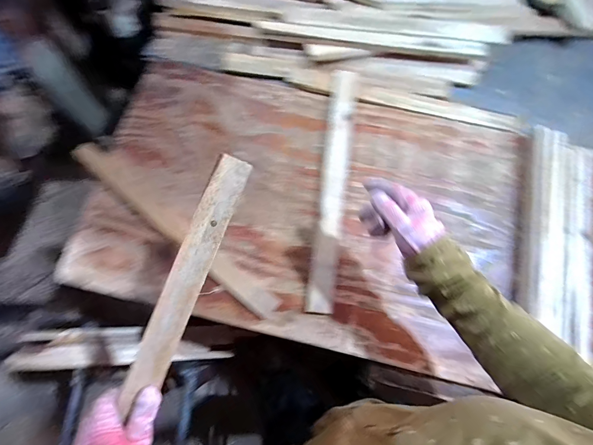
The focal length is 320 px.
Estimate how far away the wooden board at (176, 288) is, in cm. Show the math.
Edge pixels: (238, 158), (125, 422)
Physical size: about 33.1 cm
Apparent size = sqrt((238 - 125)^2 + (422 - 158)^2) = 287 px
Depth = focal length * physical size / apparent size = 320 * 33.1 / 287 = 36.9 cm
